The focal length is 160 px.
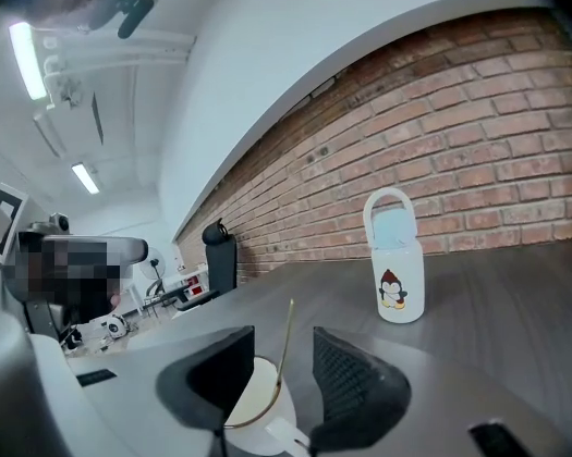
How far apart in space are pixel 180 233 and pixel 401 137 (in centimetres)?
354.6

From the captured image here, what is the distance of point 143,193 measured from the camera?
3431 mm

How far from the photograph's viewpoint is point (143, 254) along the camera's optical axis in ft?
0.440

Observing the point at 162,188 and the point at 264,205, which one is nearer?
the point at 264,205

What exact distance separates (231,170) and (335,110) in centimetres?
82.4

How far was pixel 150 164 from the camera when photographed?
9.616 ft

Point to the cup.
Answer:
(259, 410)

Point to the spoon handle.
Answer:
[284, 341]

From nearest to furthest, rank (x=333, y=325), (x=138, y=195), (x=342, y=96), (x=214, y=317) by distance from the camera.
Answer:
(x=333, y=325)
(x=214, y=317)
(x=342, y=96)
(x=138, y=195)

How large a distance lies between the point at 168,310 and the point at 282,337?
372.2cm

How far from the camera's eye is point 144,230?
10.881 feet

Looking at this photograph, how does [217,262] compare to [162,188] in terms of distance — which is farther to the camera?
[162,188]

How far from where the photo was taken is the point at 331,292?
0.418 m

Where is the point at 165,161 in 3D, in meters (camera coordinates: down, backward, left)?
(-1.125, -2.245, 1.942)

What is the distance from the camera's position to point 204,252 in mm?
2122

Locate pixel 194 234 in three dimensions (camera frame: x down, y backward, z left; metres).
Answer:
(0.071, -2.273, 1.367)

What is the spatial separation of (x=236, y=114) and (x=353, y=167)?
0.621m

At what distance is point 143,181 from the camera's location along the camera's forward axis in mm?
3331

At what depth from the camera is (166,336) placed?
0.358 meters
